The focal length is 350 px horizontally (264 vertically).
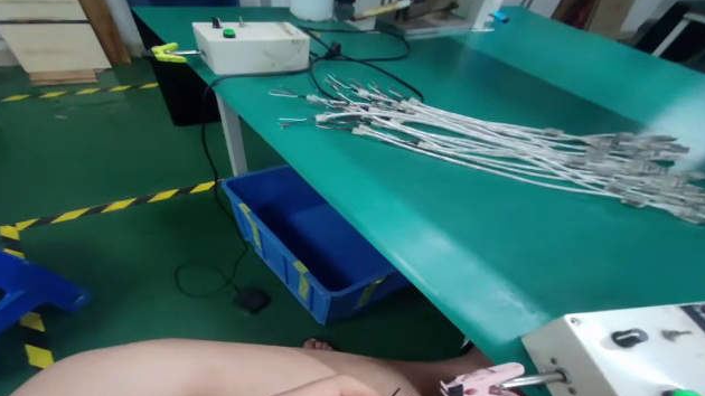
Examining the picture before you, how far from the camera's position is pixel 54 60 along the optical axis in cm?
182.6

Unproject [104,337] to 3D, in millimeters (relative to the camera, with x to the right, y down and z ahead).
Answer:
(-654, 485, 850)

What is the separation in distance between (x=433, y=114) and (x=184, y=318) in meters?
0.900

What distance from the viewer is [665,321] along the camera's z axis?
0.231 meters

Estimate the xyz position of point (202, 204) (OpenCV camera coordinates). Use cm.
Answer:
(-53.5, 3.5, 126.8)

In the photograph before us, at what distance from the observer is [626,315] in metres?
0.232

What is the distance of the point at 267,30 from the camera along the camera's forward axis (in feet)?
2.018

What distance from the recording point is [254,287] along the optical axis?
3.300 feet

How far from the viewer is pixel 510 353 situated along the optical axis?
9.81 inches

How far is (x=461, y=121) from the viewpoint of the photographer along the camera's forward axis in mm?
547

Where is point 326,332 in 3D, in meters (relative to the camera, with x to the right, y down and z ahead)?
(-0.073, 0.507, 0.924)

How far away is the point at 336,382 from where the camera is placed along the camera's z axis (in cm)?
19.7

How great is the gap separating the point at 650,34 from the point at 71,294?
283.1 centimetres

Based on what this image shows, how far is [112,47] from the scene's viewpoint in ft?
6.462
